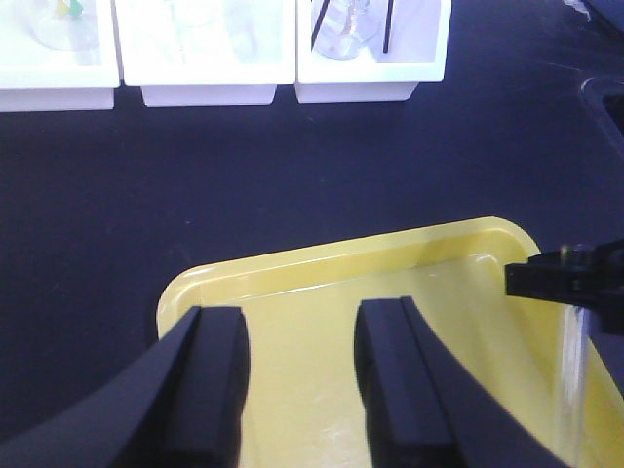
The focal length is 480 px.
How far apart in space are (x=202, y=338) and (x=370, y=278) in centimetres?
33.7

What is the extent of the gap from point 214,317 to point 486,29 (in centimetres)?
67.0

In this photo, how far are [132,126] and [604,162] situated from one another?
0.523m

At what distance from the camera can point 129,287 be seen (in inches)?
15.27

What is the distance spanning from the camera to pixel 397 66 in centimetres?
48.5

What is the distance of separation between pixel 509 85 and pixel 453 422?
2.008 ft

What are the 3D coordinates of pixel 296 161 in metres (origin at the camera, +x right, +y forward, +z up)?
(-0.004, 0.484, 0.052)

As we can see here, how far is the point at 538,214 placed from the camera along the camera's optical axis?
500mm

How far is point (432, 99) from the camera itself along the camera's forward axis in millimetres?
565

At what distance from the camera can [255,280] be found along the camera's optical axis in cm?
38.4

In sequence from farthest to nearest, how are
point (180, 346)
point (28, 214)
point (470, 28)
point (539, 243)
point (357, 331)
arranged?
point (470, 28), point (539, 243), point (28, 214), point (357, 331), point (180, 346)

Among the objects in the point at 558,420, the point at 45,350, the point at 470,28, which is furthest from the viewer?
the point at 470,28

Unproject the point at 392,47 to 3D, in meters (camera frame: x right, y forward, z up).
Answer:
(0.106, 0.562, 0.193)

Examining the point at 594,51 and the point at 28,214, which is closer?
the point at 28,214

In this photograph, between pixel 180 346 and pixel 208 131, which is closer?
pixel 180 346

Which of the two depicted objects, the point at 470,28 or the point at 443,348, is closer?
the point at 443,348

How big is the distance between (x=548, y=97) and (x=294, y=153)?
34.3cm

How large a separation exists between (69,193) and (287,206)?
0.630 ft

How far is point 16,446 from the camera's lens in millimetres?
63

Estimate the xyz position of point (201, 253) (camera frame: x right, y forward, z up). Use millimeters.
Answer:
(-86, 413, -34)

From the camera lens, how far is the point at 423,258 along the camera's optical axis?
43.6 centimetres

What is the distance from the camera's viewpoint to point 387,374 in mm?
87

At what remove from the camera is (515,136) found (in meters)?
0.557
